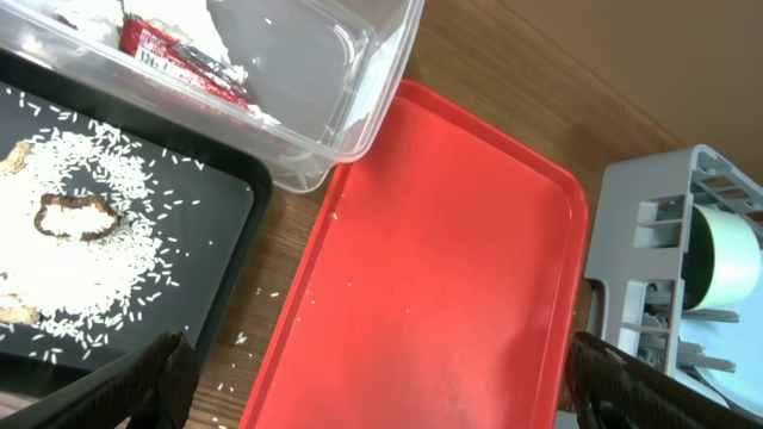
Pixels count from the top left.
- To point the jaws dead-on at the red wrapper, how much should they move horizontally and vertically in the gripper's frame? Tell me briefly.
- Jog 16.6 cm left and 6.3 cm up.
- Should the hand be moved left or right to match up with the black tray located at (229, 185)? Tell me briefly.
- Left.
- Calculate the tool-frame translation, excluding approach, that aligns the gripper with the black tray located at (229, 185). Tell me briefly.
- The gripper should go 12.5 cm left and 4.4 cm down.
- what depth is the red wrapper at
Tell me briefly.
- Looks like 27.1 cm.
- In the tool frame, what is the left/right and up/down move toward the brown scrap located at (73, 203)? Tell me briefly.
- Move 20.2 cm left and 3.0 cm down.
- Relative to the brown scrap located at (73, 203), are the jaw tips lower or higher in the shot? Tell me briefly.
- The jaw tips are lower in the shot.
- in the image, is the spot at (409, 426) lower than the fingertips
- Yes.
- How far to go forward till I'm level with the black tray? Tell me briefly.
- That'd be 22.3 cm.
